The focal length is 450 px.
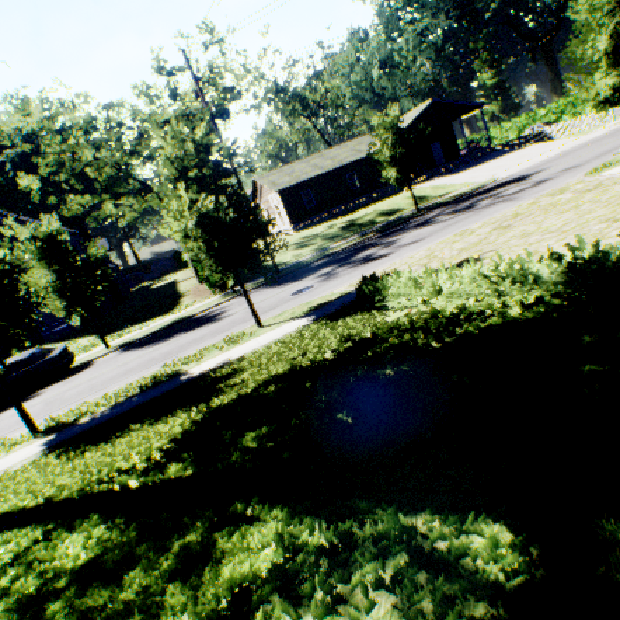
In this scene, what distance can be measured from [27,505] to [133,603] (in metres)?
5.22

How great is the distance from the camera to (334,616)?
7.14 feet

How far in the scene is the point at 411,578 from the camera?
2177 mm

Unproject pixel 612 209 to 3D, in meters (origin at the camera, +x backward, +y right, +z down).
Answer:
(-10.41, 7.23, -2.38)

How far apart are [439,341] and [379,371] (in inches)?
34.2

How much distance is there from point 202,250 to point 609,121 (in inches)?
1431

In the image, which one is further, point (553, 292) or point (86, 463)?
point (86, 463)

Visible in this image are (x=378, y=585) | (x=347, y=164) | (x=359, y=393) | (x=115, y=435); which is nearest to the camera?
(x=378, y=585)

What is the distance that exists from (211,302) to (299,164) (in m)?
26.1

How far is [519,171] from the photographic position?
27726mm

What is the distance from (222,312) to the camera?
2131 cm

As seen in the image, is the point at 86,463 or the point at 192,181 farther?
the point at 192,181

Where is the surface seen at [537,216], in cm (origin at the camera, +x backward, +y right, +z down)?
(-1444, 750, -304)

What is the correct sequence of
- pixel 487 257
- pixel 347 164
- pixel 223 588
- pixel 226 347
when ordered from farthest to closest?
pixel 347 164, pixel 226 347, pixel 487 257, pixel 223 588

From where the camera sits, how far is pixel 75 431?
1181 centimetres

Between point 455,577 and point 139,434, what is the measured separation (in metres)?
7.58

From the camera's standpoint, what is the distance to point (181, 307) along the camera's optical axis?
28.8m

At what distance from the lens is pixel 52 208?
75.1m

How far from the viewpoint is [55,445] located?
11320 mm

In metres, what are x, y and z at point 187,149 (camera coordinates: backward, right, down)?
(-13.65, -3.60, -4.73)

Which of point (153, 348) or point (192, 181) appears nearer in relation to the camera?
point (192, 181)

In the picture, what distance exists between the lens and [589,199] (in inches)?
521

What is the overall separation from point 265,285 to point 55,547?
65.1 ft
